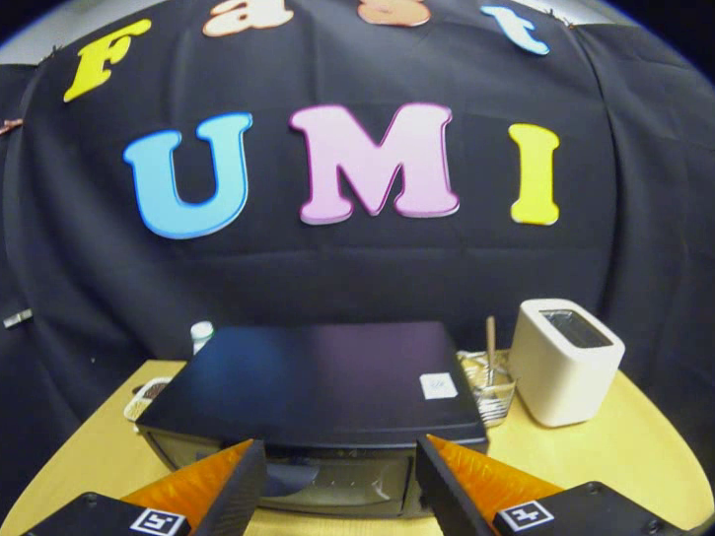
Prompt: Tell me by how much the spot at pixel x=396, y=130 is farther from the camera than the spot at pixel x=335, y=342. Report lengths in inches. Reply in plain English.
Response: Behind the spot at pixel x=335, y=342, at a greater camera distance, sits the spot at pixel x=396, y=130, by 12 inches.

Prompt: Tell me by how much the spot at pixel x=538, y=296 is farther from the camera than the toaster oven near x=316, y=388. Report lengths in inches. Reply in plain English.
Response: Behind the toaster oven near x=316, y=388, at a greater camera distance, sits the spot at pixel x=538, y=296, by 21 inches.

Prompt: Tell me by how much the spot at pixel x=124, y=130 is farther from the camera than the spot at pixel x=285, y=406. Report lengths in inches. Reply in plain English.
Response: Behind the spot at pixel x=285, y=406, at a greater camera distance, sits the spot at pixel x=124, y=130, by 13 inches.

